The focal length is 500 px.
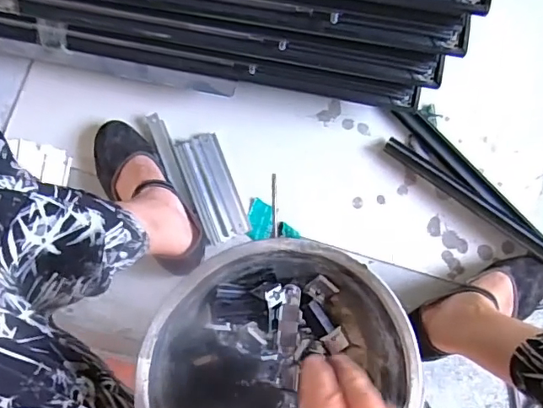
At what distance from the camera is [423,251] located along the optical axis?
0.78 m

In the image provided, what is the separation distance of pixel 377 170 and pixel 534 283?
0.29 metres

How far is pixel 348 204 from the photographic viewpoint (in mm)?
781

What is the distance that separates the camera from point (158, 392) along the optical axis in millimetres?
337

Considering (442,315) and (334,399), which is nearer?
(334,399)

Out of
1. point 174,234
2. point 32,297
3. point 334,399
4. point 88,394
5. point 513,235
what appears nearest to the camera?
point 334,399

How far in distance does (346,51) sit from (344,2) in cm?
9.2

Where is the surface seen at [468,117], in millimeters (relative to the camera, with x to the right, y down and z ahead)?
(322, -141, 813)

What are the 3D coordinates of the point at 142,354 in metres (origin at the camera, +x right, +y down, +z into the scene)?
(-0.084, 0.098, 0.323)

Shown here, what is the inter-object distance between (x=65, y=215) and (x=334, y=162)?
0.48 metres

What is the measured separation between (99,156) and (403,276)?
0.50 meters

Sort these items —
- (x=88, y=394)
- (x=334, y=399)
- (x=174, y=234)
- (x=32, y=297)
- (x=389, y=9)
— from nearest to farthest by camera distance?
(x=334, y=399) < (x=88, y=394) < (x=32, y=297) < (x=389, y=9) < (x=174, y=234)

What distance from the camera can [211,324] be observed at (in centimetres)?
35.3

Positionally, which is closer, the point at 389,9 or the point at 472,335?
the point at 389,9

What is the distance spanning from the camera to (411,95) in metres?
0.73

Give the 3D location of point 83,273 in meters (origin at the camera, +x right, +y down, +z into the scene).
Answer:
(-0.170, 0.063, 0.451)

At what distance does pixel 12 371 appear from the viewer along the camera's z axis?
31.4cm

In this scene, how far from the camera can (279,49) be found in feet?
2.15

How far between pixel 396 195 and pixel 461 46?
0.836 feet

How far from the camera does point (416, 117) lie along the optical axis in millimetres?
787

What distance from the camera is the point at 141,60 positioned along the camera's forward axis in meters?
0.74

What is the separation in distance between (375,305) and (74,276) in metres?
0.27
